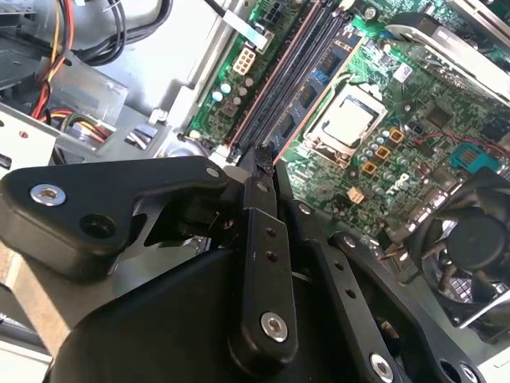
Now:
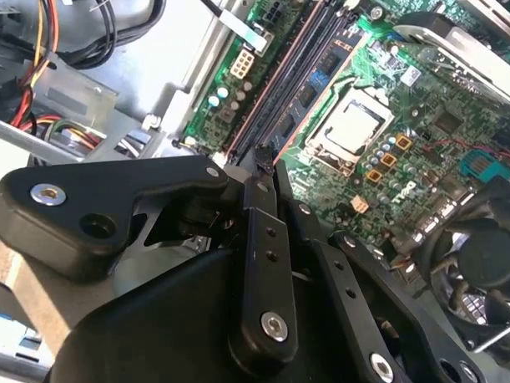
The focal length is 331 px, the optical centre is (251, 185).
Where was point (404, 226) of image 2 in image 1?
[398, 216]
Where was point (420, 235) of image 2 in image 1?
[413, 225]
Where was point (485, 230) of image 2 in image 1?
[472, 217]
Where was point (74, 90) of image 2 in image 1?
[87, 85]
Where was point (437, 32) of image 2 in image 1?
[424, 31]
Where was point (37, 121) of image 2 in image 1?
[51, 115]
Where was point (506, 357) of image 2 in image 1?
[489, 333]
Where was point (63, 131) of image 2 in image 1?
[74, 125]
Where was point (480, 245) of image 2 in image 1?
[467, 231]
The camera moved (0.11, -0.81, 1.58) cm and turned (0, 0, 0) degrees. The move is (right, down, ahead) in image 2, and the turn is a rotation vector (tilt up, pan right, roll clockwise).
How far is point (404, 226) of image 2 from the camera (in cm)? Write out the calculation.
Match in image 1: (398, 216)
Lens distortion: small
Corrected for the turn = (398, 216) rotated by (0, 0, 0) degrees = (398, 216)
Parallax in y = 216 − 226 = -10 px
Pixels from centre = 216 − 185 = 31 px
Depth = (focal length × move down − pixels from centre × move ahead) ÷ parallax = (331 × (-0.81) − 31 × 1.58) ÷ (-10) = (-268.11 − 48.98) ÷ (-10) = -317.09 ÷ (-10) = 31.7 cm
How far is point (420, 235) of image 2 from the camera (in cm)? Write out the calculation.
Match in image 1: (413, 225)
Lens distortion: small
Corrected for the turn = (413, 225) rotated by (0, 0, 0) degrees = (413, 225)
Parallax in y = 225 − 235 = -10 px
Pixels from centre = 225 − 185 = 40 px
Depth = (focal length × move down − pixels from centre × move ahead) ÷ parallax = (331 × (-0.81) − 40 × 1.58) ÷ (-10) = (-268.11 − 63.2) ÷ (-10) = -331.31 ÷ (-10) = 33.1 cm
